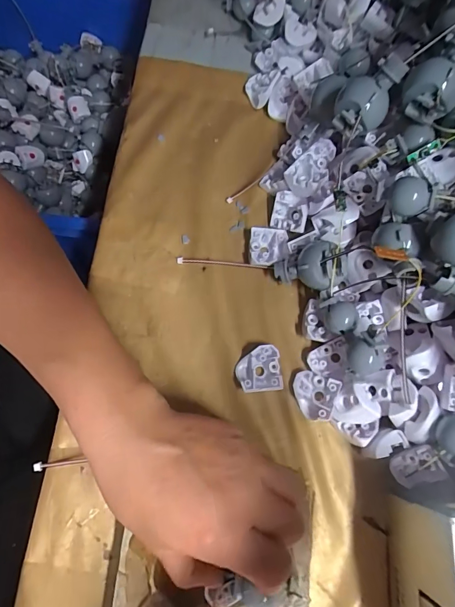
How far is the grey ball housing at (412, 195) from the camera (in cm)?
25.1
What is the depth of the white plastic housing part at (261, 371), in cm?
28.4
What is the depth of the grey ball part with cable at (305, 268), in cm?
30.5
